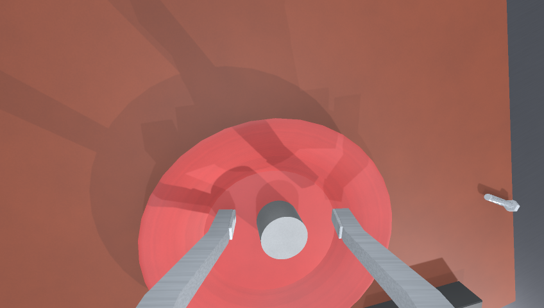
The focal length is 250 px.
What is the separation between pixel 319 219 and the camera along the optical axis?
19.1cm

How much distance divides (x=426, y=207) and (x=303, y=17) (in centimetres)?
18.3

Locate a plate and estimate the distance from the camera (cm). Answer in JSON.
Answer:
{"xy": [252, 183], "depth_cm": 17.4}

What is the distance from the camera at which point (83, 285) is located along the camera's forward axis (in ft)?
0.573

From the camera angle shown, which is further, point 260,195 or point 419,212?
point 419,212

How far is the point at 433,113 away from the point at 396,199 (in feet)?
0.244

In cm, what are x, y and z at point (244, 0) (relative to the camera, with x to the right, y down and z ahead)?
(-1.7, -9.3, 14.8)

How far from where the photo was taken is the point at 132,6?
0.455ft

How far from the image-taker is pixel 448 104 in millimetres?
190

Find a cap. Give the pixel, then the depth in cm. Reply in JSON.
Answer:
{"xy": [281, 230], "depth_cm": 15.9}

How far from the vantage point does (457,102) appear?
192mm

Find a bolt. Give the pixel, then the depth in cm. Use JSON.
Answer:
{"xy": [503, 202], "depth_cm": 21.6}

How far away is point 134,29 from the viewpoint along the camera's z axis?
0.142 m

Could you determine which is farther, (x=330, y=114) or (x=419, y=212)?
(x=419, y=212)

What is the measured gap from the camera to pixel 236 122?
6.50 inches

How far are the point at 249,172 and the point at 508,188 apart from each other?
0.237m

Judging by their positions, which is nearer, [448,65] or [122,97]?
[122,97]

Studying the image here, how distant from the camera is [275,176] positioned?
175 millimetres

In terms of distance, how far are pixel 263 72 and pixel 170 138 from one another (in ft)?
0.245

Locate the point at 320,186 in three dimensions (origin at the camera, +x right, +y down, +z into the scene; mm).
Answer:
(36, 24, 183)
